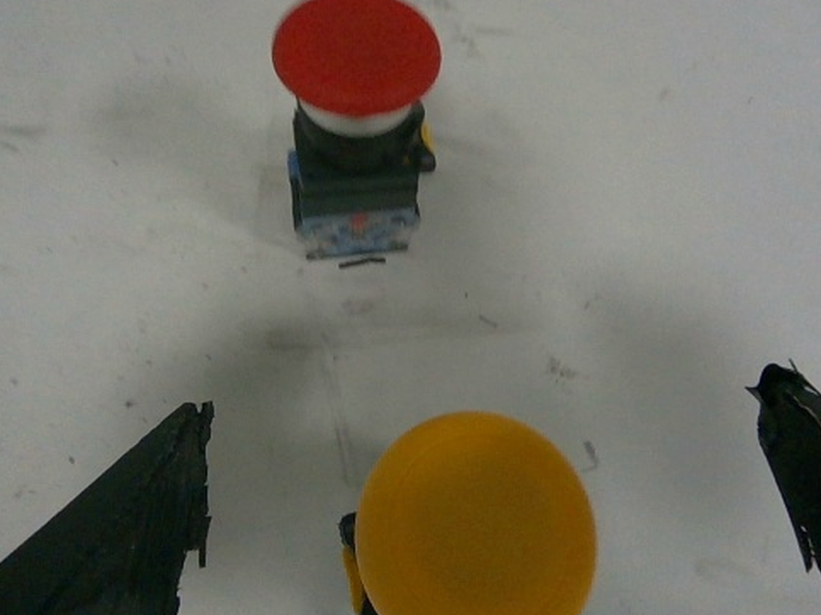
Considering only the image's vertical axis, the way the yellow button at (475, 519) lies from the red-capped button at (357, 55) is down.
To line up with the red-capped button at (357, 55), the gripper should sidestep left.
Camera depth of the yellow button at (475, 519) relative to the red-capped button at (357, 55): closer.
